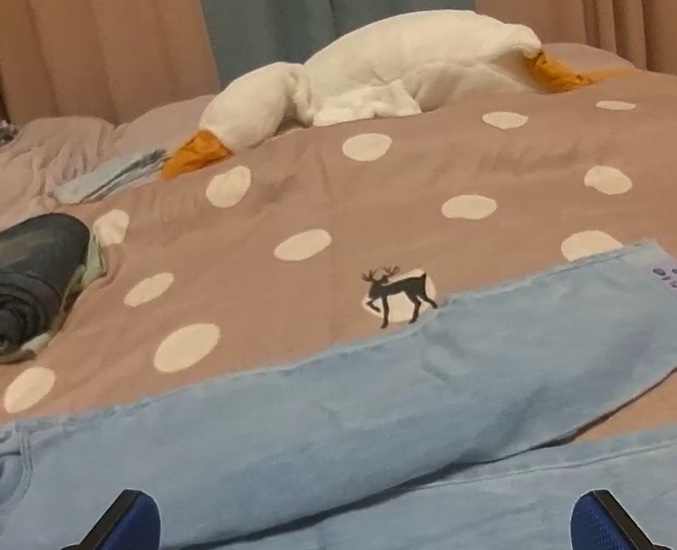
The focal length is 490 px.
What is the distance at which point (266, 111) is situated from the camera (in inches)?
34.35

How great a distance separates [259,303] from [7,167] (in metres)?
0.942

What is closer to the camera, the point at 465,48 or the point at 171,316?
the point at 171,316

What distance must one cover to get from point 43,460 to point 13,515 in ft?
0.181

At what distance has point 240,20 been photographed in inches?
50.88

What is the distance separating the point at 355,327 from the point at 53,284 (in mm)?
401

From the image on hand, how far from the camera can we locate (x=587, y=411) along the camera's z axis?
259 millimetres

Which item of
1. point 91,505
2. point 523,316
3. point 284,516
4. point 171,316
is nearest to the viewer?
point 284,516

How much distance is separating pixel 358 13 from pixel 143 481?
1.322 m

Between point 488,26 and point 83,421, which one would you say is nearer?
point 83,421

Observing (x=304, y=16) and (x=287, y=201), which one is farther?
(x=304, y=16)

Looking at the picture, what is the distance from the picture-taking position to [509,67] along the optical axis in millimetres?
771

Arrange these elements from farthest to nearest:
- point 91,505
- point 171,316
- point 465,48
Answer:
point 465,48, point 171,316, point 91,505

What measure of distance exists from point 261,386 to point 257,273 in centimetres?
21.2

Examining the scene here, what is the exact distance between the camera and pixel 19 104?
54.13 inches

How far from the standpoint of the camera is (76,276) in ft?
2.006

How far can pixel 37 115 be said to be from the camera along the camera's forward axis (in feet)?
4.596

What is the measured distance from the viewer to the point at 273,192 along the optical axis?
0.654m

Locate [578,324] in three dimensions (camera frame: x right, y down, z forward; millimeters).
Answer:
(173, 32, 326)

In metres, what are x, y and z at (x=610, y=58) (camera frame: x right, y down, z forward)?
(0.672, -0.585, 1.039)

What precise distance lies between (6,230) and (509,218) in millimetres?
691

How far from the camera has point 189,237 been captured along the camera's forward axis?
0.655 m

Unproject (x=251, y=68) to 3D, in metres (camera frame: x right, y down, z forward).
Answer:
(-0.258, -0.613, 1.352)
